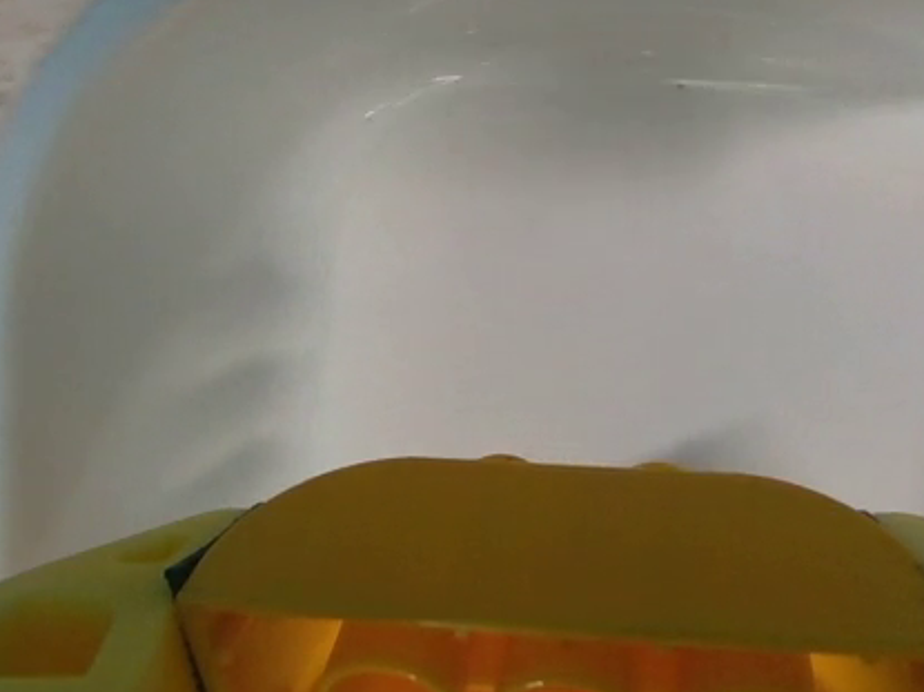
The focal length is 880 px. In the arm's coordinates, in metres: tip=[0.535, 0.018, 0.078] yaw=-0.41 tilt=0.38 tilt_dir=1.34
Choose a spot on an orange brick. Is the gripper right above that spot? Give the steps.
Orange brick: at (564, 628)
Spot straight below the gripper: (568, 559)
Error right in the image ≈ 0.002 m
Error up in the image ≈ 0.008 m (as if seen from straight overhead; perspective puts the point's pixel below the landing spot)
Image right, in the arm's axes = (cos(yaw), sin(yaw)) = (cos(-0.41), sin(-0.41)) = (0.917, -0.399)
Image up, in the arm's axes = (-sin(yaw), cos(yaw)) = (0.399, 0.917)
Move = error right · image right + error up · image up = 0.002 · (0.917, -0.399) + 0.008 · (0.399, 0.917) = (0.005, 0.007) m
New position = tip + move = (0.535, 0.018) + (0.005, 0.007) = (0.540, 0.025) m
Length of the move = √(0.005² + 0.007²) = 0.009 m
Lined up (within 0.02 m)? 0.009 < 0.02, so yes
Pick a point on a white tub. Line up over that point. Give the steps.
White tub: at (577, 250)
Spot straight below the gripper: (568, 559)
Error right in the image ≈ -0.001 m
Error up in the image ≈ 0.028 m
Image right, in the arm's axes = (cos(yaw), sin(yaw)) = (cos(-0.41), sin(-0.41)) = (0.917, -0.399)
Image up, in the arm's axes = (-sin(yaw), cos(yaw)) = (0.399, 0.917)
Move = error right · image right + error up · image up = -0.001 · (0.917, -0.399) + 0.028 · (0.399, 0.917) = (0.010, 0.026) m
New position = tip + move = (0.535, 0.018) + (0.010, 0.026) = (0.545, 0.044) m
Length of the move = √(0.010² + 0.026²) = 0.028 m
Lined up already (within 0.02 m)? 0.028 ≥ 0.02, so no
